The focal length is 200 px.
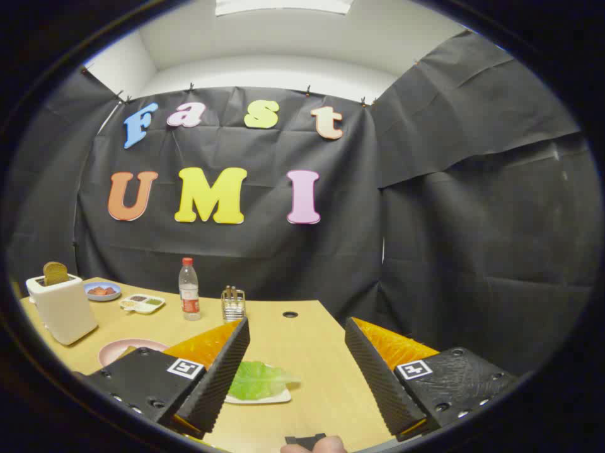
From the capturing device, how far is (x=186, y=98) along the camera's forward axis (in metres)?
0.879

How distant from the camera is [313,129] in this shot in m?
1.055

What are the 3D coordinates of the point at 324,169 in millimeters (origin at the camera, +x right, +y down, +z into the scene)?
(113, -346, 1031)

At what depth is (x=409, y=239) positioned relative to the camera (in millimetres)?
816

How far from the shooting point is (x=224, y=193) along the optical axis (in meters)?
0.931

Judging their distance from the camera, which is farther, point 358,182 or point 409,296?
point 358,182

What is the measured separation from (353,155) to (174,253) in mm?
1119

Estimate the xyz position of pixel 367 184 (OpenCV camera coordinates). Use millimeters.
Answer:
(347, -261, 1038)

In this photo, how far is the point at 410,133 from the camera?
78.1 centimetres

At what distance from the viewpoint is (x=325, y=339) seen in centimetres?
47.1

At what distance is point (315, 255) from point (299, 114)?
0.957 meters

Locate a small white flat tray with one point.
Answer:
(276, 399)

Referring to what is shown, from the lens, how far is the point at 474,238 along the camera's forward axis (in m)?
0.480

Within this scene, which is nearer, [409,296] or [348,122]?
[409,296]

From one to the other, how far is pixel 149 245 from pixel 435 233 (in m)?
1.286

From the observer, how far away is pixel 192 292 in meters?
0.525

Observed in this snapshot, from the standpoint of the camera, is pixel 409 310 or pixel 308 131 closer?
pixel 409 310

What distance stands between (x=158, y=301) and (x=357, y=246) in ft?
3.167
